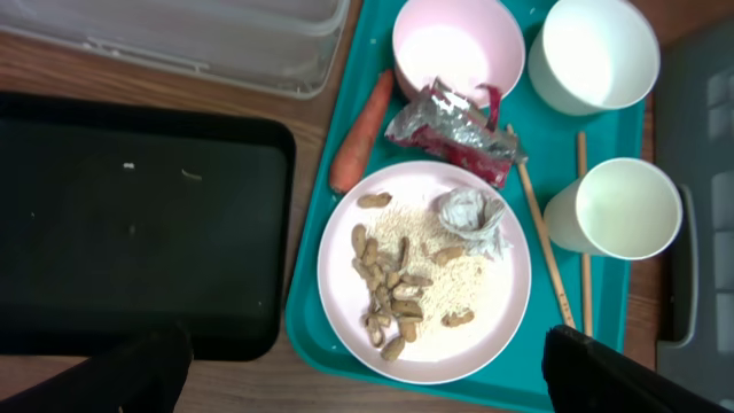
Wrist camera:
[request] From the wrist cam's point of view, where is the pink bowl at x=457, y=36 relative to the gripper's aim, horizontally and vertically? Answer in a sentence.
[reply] Shift 8.6 centimetres to the right and 6.3 centimetres up.
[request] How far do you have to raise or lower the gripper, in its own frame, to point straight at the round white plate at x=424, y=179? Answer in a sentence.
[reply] The TCP, moving up or down in the gripper's frame to center on the round white plate at x=424, y=179, needs to go 5.3 centimetres down.
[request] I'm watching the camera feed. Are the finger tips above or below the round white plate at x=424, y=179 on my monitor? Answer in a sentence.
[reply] In the shot, the finger tips are below the round white plate at x=424, y=179.
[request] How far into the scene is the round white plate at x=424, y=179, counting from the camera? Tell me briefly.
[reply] About 33.6 centimetres.
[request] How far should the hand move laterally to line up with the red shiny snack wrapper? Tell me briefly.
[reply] Maybe 5.9 centimetres to the right.
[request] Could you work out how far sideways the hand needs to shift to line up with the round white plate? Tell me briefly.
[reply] Around 5.1 centimetres to the right.
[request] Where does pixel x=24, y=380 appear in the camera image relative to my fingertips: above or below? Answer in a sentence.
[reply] In the camera image, pixel x=24, y=380 is below the fingertips.
